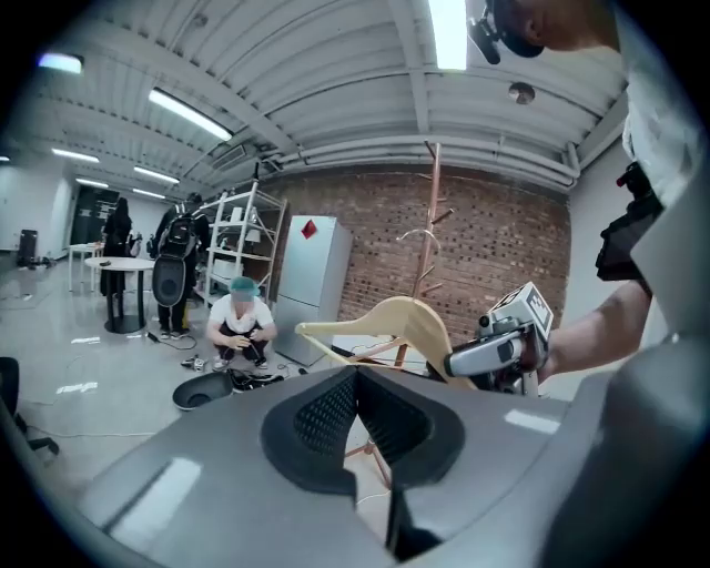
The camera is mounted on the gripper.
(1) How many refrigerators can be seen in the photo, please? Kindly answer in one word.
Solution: One
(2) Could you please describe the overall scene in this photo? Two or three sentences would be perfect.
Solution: The photo shows a bright indoor room with a glossy floor, a white beamed ceiling with strip lights, and a brick wall at the back. In the foreground, a hand-held gripper holds a wooden clothes hanger near a wooden coat stand, with the camera's own dark-padded gripper at the bottom. Further back, a person crouches near a refrigerator, and other people stand by white tables and a shelving rack.
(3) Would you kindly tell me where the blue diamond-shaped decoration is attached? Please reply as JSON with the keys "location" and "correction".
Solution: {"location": "on the upper door of the refrigerator", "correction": "The diamond-shaped decoration is red, not blue."}
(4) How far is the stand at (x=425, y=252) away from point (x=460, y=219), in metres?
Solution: 1.43
